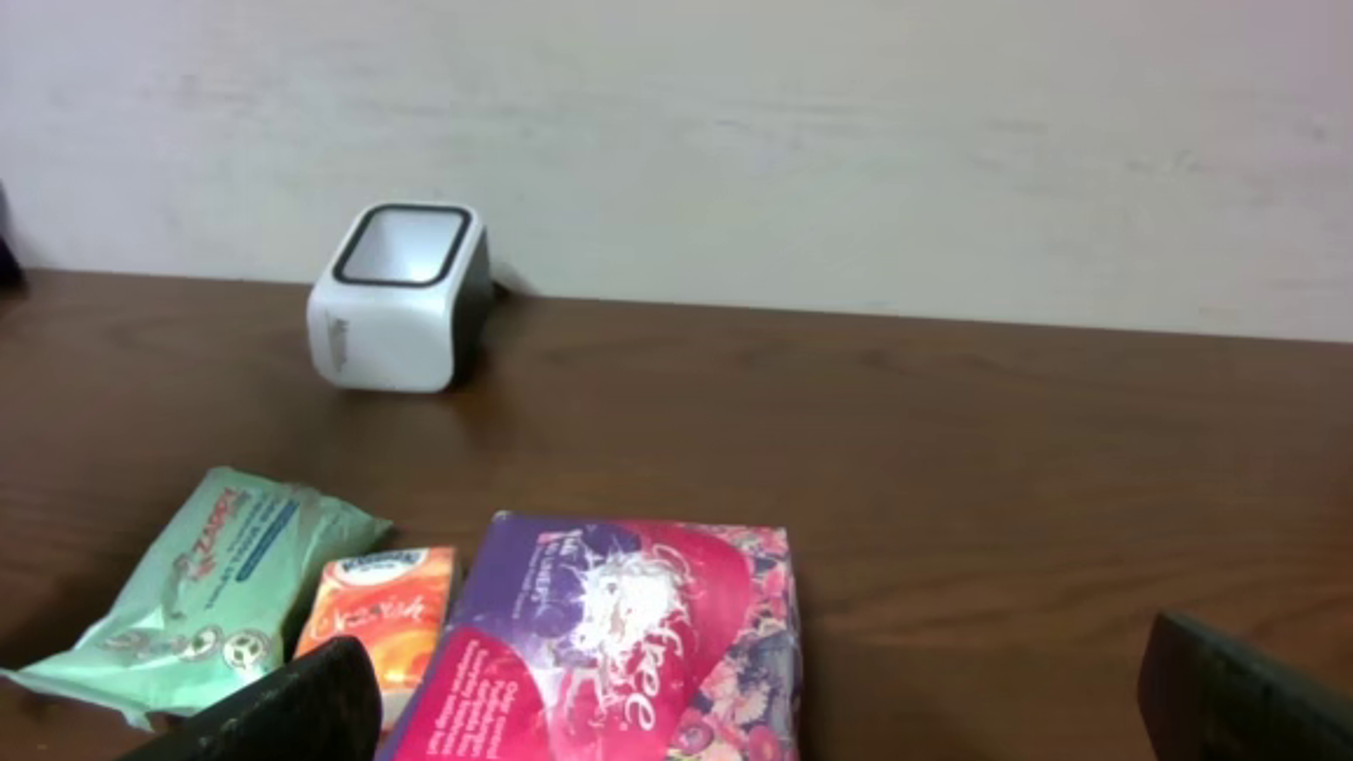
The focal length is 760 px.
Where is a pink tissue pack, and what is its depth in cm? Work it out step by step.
Location: (595, 727)
Edges: (427, 677), (799, 677)
Size in pixels = 799 - 427 = 372 px
Physical size: about 11.2 cm
Depth = focal length * physical size / size in pixels = 760 * 11.2 / 372 = 22.9 cm
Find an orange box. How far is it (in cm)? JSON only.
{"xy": [382, 588], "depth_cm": 28.9}
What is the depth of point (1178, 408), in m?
0.502
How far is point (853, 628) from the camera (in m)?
0.325
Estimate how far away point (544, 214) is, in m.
0.560
